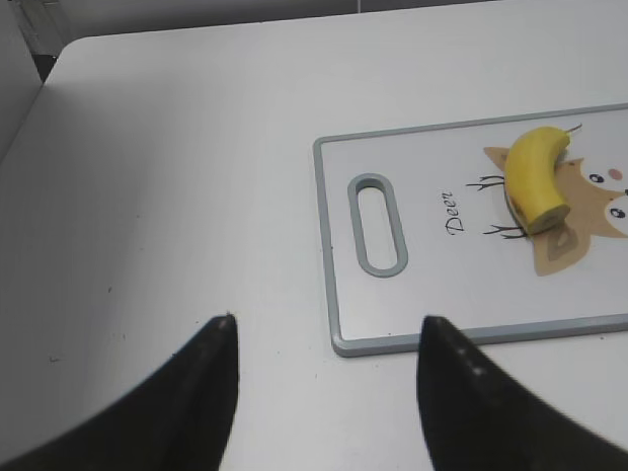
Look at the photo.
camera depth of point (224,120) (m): 0.505
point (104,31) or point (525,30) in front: point (525,30)
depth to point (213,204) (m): 0.436
